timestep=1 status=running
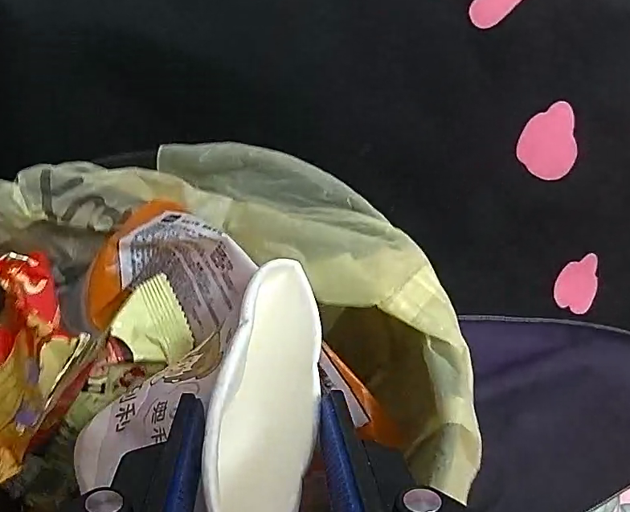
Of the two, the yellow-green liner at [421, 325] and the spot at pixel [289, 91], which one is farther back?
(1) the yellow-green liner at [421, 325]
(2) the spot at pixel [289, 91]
2
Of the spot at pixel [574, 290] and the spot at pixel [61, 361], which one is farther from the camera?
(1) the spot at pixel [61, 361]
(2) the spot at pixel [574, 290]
2
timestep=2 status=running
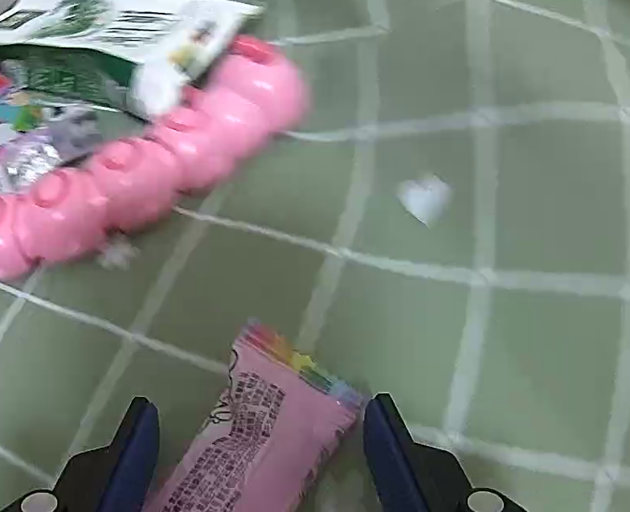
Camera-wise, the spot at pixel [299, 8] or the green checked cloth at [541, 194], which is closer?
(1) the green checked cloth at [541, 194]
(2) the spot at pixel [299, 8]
1
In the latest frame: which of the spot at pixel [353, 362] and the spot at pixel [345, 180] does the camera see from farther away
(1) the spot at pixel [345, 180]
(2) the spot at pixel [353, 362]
1
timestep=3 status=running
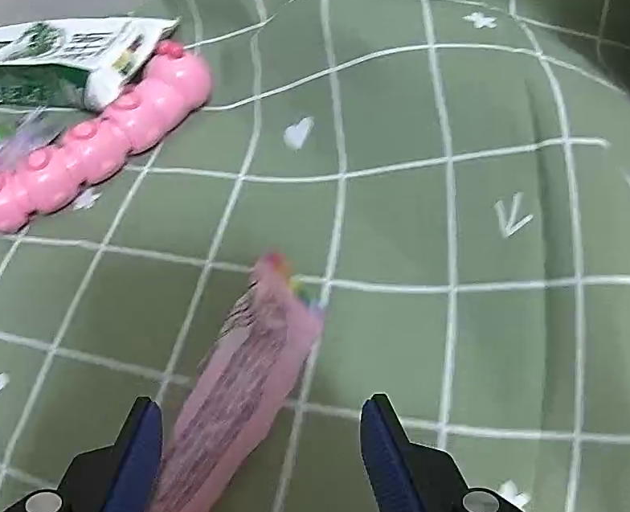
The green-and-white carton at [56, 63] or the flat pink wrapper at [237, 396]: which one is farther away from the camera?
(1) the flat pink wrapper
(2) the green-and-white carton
2
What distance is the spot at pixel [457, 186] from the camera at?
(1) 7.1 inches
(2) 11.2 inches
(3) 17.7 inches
1
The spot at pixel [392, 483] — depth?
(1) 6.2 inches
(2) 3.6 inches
2
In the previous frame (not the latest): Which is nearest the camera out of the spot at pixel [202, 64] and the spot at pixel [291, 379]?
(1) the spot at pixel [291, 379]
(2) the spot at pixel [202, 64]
1
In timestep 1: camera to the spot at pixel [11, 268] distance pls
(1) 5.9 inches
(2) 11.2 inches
1
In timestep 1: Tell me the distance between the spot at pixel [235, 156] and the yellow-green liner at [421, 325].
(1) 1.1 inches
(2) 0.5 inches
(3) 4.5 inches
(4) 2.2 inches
3
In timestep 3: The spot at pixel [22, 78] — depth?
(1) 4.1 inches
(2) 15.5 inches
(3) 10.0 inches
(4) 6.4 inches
3
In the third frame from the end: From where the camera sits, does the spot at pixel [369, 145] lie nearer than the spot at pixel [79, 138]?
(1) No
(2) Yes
1
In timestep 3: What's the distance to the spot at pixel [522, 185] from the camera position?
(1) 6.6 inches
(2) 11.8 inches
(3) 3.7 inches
1
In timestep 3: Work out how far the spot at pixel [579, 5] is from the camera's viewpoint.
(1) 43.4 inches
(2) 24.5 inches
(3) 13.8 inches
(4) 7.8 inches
4
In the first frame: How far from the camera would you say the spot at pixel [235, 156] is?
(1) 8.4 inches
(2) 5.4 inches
1
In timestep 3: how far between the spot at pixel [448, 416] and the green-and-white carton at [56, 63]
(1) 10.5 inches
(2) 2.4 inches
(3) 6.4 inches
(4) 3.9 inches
1
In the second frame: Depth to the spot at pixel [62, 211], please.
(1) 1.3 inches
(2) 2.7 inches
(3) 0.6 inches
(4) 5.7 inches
4
